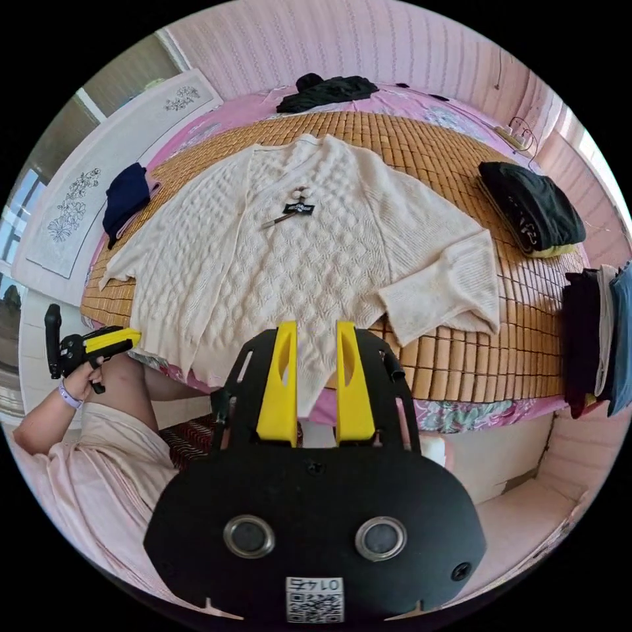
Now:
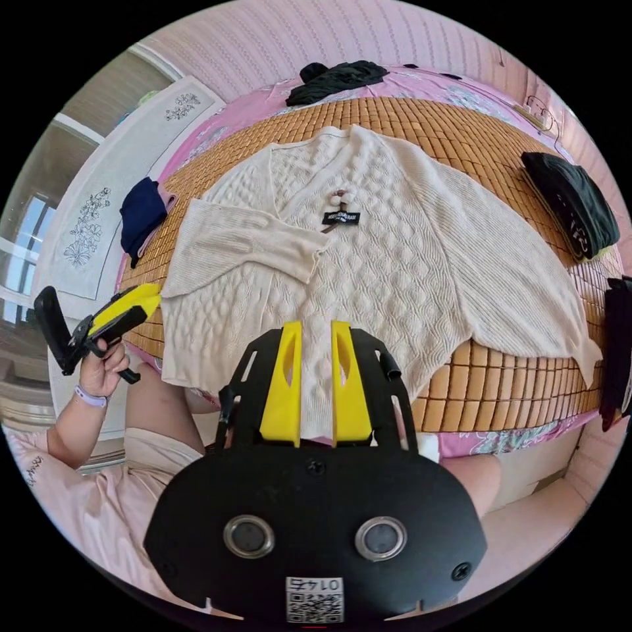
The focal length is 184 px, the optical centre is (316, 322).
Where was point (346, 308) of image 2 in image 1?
[292, 279]
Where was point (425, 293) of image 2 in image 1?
[360, 268]
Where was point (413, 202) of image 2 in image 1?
[361, 199]
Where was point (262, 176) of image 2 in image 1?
[241, 171]
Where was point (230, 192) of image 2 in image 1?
[210, 183]
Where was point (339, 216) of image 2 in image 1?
[297, 207]
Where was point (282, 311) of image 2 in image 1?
[238, 280]
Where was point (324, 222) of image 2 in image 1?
[284, 212]
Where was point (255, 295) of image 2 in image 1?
[218, 268]
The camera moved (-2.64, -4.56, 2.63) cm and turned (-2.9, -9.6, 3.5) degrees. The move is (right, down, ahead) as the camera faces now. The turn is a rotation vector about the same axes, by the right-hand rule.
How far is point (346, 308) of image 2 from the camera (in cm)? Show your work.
Match in image 1: (292, 279)
Lens distortion: small
With the camera's turn undone = (292, 279) rotated by (2.9, 9.6, -3.5) degrees = (320, 270)
Disparity in y = 270 − 308 = -38 px
Pixels from centre = 270 − 322 = -52 px
Depth = (focal length × move down − pixels from centre × move ahead) ÷ disparity = (184 × (-4.56) − (-52) × 2.63) ÷ (-38) = (-839.04 − (-136.76)) ÷ (-38) = -702.28 ÷ (-38) = 18.5 cm
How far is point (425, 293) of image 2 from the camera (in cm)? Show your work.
Match in image 1: (360, 268)
Lens distortion: too large to triangulate
Estimated depth ≈ 15.8 cm
